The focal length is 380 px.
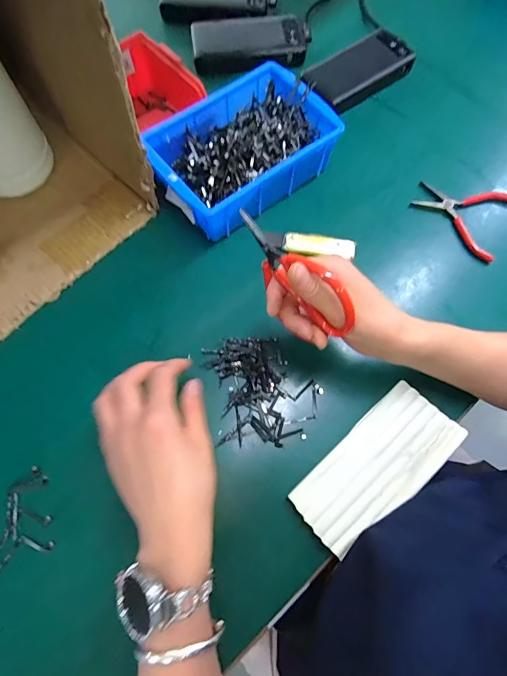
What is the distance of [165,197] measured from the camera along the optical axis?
0.473 metres

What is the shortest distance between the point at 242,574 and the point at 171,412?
0.527 feet

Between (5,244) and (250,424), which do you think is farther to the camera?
(5,244)

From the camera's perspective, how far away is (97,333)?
17.06 inches

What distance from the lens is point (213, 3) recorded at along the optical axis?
568mm

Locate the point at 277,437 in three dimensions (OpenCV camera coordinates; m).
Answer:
(0.024, 0.100, 0.381)

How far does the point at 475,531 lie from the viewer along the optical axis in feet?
0.858

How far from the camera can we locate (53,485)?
0.368 m

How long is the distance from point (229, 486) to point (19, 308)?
298mm

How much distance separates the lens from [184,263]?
0.461m

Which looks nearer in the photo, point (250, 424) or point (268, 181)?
point (250, 424)

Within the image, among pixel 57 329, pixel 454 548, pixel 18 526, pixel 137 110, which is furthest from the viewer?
pixel 137 110

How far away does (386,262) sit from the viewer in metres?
0.453

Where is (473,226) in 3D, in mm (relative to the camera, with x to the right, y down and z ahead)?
(268, -136, 468)

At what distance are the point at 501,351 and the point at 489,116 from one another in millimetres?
408

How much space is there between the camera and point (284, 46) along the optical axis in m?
0.547

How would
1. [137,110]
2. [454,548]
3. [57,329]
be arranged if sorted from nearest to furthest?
1. [454,548]
2. [57,329]
3. [137,110]

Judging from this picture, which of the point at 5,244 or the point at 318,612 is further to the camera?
the point at 5,244

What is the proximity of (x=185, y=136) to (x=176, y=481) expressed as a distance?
393 mm

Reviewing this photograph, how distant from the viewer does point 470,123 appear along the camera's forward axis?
1.754 feet

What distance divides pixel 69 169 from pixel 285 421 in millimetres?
415

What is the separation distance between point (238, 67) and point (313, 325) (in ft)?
1.455

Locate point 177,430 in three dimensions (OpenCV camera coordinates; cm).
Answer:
(-5.8, 7.2, 29.4)
